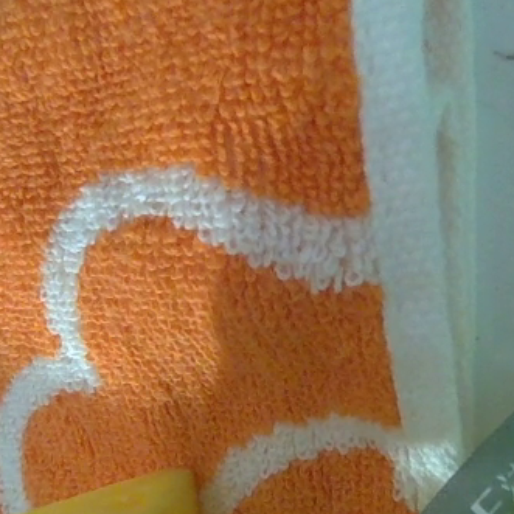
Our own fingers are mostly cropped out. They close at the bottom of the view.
Q: in the gripper's own frame, how should the end effector translate to align with the orange towel seen at (148, 92) in cm? Number only. Positive means right and down. (-2.6, -5.8)
Approach-axis distance from fingertips to the orange towel seen at (148, 92), please. Report lengths in cm. Number only. 1.7
